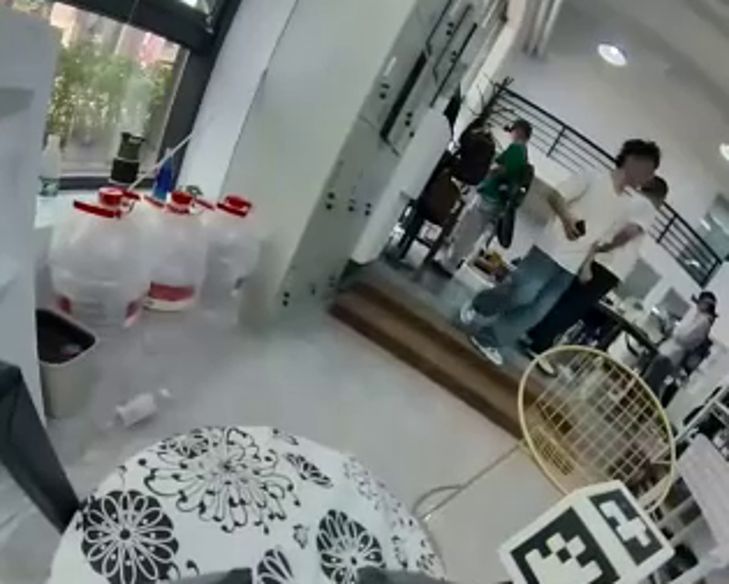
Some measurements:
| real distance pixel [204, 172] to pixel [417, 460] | 58.6 in |
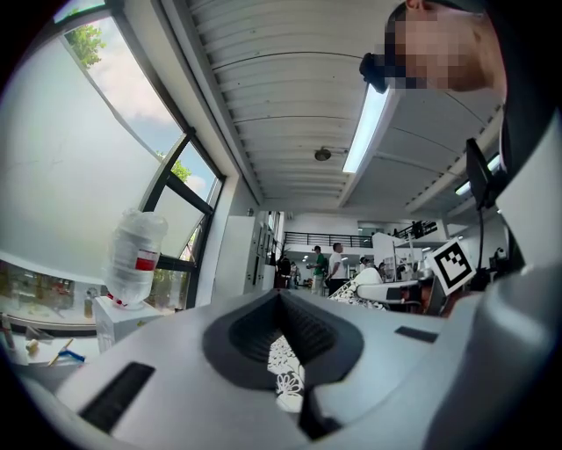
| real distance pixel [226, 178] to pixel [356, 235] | 153.2 in |
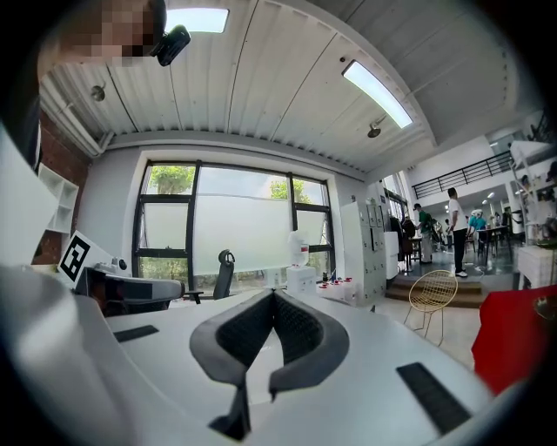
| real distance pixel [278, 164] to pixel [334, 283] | 88.8 in |
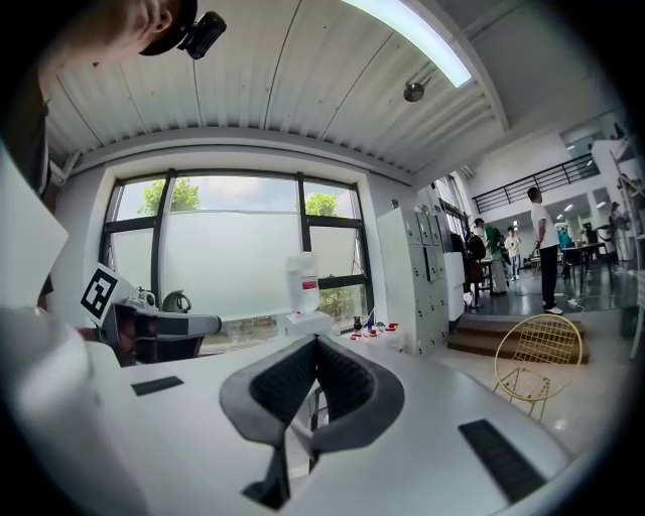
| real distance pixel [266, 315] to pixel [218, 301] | 21.2 in |
